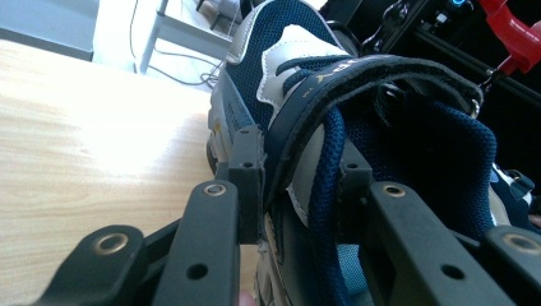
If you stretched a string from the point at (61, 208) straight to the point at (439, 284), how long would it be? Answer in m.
around 0.281 metres
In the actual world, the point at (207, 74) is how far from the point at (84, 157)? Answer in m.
around 2.005 metres
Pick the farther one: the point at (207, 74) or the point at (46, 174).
the point at (207, 74)
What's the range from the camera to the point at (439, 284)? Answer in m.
around 0.048 metres
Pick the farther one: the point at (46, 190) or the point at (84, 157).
the point at (84, 157)
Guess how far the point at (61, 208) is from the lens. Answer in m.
around 0.235 metres
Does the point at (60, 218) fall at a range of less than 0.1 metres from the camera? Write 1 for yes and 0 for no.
0
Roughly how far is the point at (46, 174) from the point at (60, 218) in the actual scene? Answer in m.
around 0.052 metres
